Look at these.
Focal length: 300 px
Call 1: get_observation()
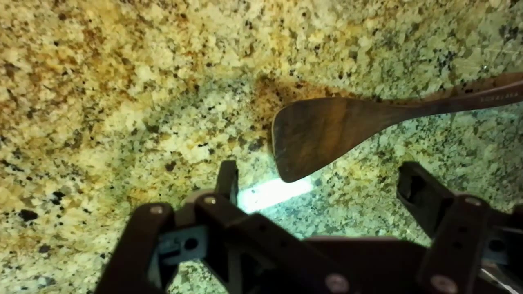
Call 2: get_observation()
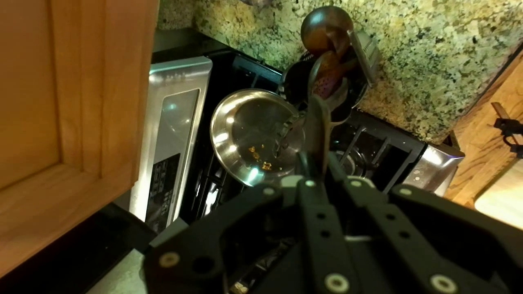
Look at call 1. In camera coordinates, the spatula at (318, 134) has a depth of 10.6 in.
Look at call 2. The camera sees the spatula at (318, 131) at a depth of 6.1 in.
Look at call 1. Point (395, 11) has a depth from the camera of 10.6 in.
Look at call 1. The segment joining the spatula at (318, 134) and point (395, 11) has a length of 5.1 in.
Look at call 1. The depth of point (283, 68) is 10.2 in.
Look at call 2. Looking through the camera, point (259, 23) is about 26.8 in away.
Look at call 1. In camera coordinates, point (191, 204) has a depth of 4.7 in.
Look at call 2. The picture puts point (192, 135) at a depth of 28.3 in.
